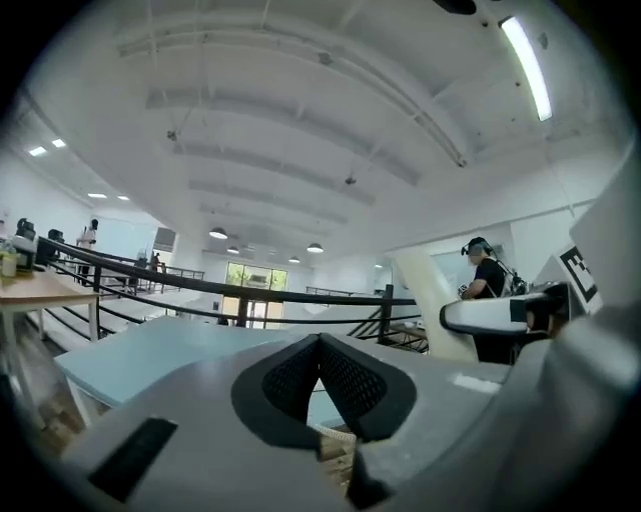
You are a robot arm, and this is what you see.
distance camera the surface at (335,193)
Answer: About 4.21 meters
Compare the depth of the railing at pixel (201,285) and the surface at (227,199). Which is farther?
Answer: The surface at (227,199)
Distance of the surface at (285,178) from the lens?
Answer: About 3.79 meters
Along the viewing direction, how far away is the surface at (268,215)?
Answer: About 5.64 meters
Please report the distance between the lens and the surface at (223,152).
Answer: About 2.85 meters
